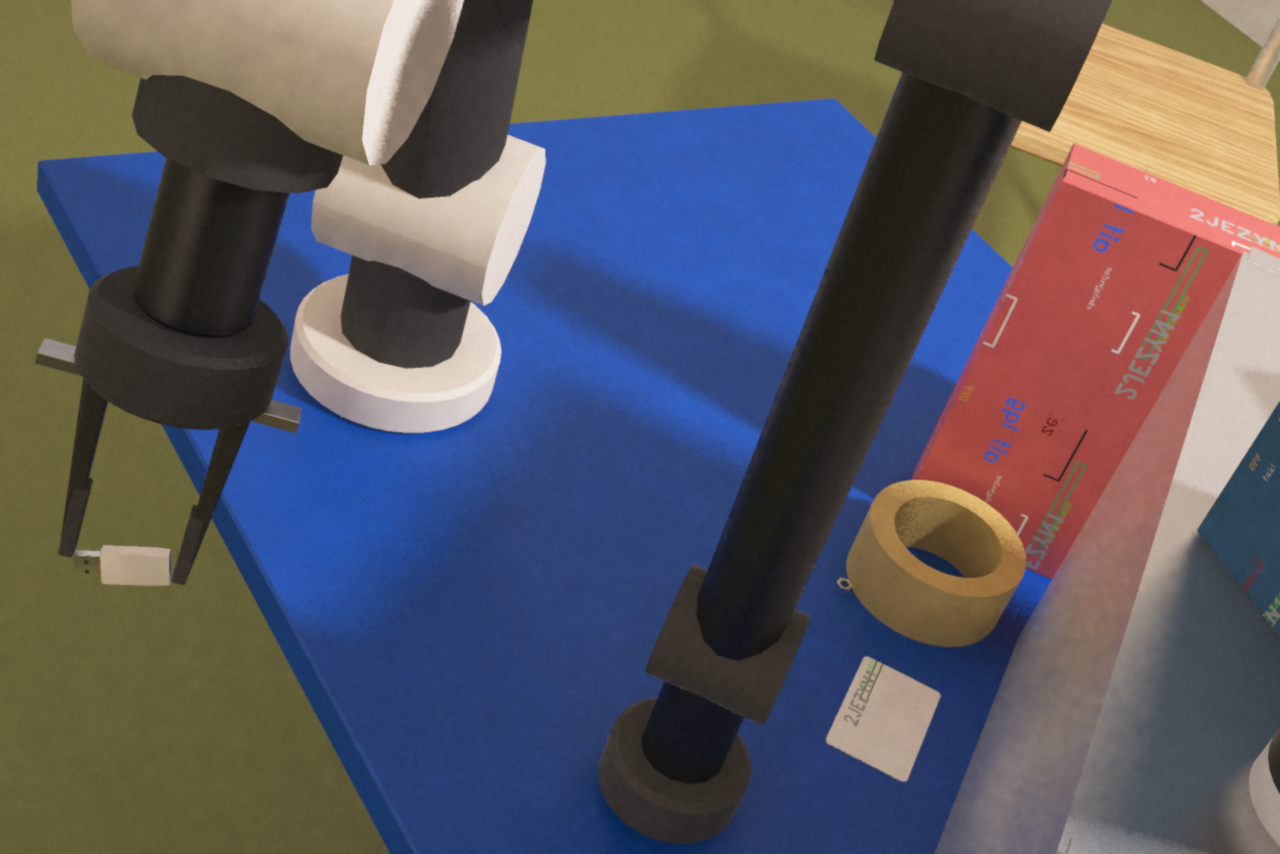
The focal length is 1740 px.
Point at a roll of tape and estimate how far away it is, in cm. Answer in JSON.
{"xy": [923, 589], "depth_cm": 111.7}
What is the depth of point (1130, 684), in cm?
67.2
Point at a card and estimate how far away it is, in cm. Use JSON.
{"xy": [884, 719], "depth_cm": 107.8}
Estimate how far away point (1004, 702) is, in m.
1.043
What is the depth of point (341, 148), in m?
0.660
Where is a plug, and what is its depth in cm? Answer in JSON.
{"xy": [125, 565], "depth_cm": 78.7}
